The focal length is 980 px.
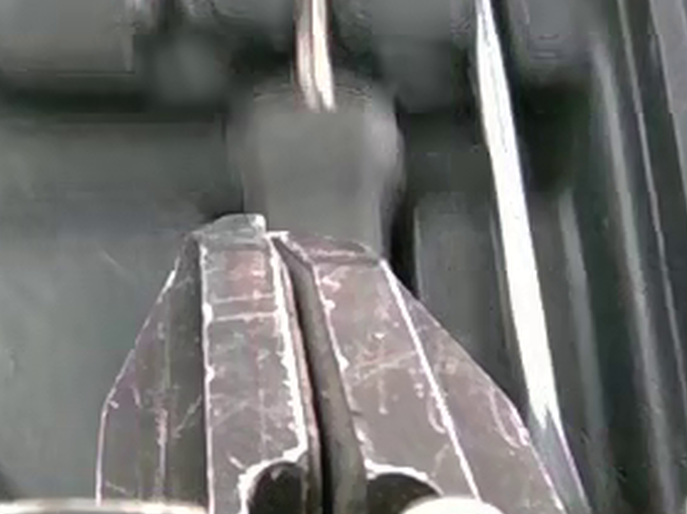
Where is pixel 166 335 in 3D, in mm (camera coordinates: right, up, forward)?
(-16, -7, 84)

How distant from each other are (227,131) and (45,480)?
46 millimetres

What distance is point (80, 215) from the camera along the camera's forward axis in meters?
0.11

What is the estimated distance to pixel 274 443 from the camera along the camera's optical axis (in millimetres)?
66

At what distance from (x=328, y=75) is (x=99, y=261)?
36 mm

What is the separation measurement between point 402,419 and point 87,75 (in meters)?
0.06

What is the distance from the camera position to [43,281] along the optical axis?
0.10 m

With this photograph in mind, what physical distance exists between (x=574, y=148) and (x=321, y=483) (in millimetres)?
63

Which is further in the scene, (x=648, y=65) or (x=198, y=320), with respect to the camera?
(x=648, y=65)

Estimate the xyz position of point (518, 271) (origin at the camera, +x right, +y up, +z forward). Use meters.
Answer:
(0.019, -0.002, 0.115)

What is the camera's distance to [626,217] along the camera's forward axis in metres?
0.11

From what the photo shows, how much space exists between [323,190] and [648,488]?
0.149ft

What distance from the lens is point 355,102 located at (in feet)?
0.38

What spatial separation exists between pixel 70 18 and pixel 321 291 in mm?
47

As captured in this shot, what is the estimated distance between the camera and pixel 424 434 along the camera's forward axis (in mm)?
69

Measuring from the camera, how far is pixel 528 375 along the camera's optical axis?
0.365ft

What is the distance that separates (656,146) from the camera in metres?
0.11

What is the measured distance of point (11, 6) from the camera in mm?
107

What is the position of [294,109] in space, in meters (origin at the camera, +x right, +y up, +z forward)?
(-0.006, 0.017, 0.113)

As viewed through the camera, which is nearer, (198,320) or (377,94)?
(198,320)

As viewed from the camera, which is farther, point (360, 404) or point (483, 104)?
point (483, 104)
